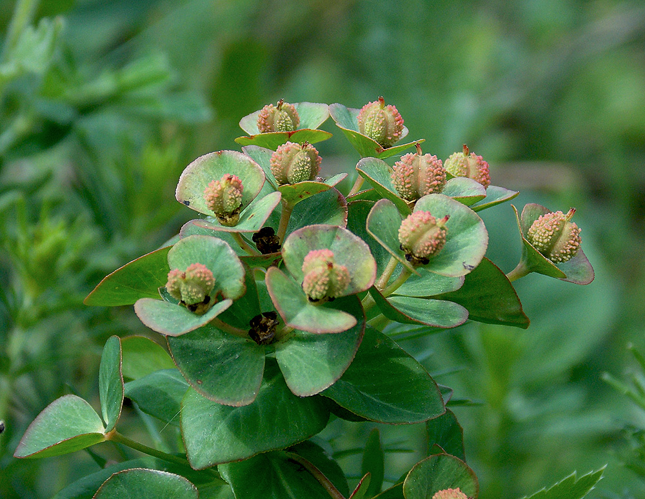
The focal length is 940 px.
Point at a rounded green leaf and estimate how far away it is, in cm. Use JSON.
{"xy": [248, 423], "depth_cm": 7.6}
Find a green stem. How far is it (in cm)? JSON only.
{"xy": [284, 219], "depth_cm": 8.4}
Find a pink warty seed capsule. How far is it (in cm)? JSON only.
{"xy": [418, 175], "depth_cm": 8.0}
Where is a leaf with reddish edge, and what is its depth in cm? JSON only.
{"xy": [387, 384], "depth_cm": 8.0}
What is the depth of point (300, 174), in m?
0.080
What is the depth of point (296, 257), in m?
0.074
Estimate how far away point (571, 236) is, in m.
0.081
